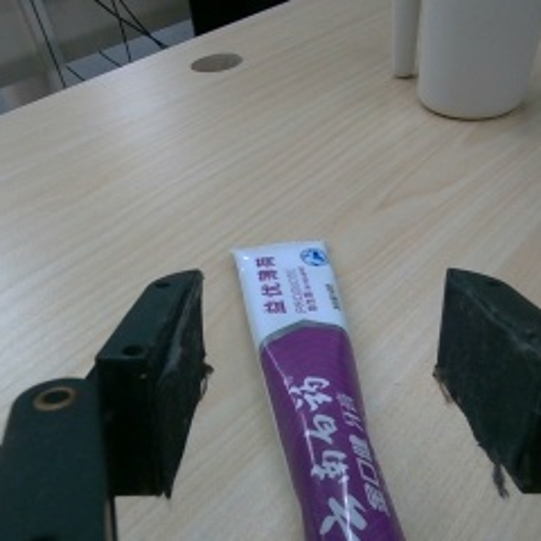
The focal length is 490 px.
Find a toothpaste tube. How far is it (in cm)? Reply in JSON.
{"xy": [289, 285], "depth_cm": 19.6}
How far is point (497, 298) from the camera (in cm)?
8.8
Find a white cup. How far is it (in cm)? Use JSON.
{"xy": [481, 34], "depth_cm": 28.0}
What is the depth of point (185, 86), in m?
0.41
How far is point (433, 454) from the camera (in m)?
0.16
